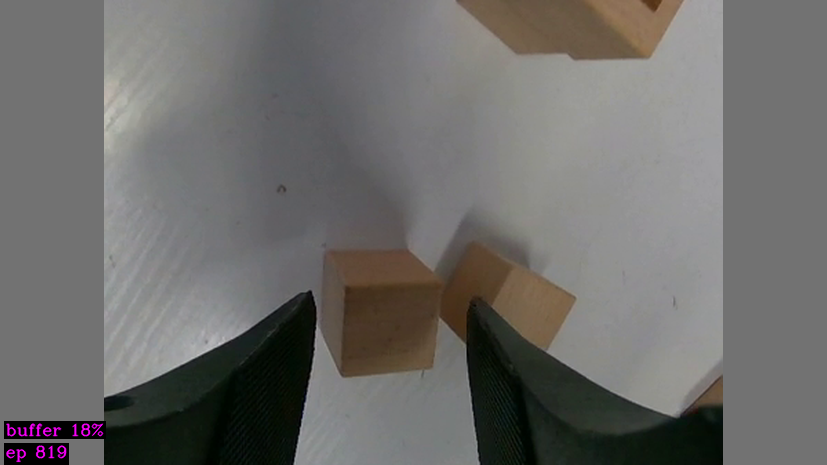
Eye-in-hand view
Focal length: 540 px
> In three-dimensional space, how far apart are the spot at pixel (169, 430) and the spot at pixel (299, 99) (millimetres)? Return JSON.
{"result_mm": 116}
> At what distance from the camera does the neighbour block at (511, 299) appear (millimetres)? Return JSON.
{"result_mm": 171}
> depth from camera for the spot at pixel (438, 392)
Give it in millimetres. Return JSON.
{"result_mm": 208}
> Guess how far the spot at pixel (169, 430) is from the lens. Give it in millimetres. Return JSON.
{"result_mm": 62}
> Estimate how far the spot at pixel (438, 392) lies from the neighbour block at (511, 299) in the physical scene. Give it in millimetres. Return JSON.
{"result_mm": 59}
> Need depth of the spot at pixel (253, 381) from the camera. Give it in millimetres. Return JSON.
{"result_mm": 93}
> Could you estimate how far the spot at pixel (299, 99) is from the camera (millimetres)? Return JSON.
{"result_mm": 160}
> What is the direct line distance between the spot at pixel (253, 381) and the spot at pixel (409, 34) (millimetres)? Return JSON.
{"result_mm": 116}
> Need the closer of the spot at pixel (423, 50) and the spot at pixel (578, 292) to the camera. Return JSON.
{"result": "spot at pixel (423, 50)"}
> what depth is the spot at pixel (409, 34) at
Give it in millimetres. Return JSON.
{"result_mm": 166}
